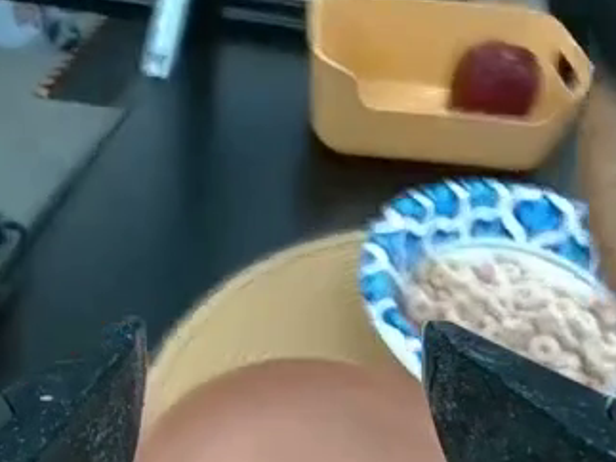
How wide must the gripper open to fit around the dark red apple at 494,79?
6.0 cm

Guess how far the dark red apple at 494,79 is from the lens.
44.7 cm

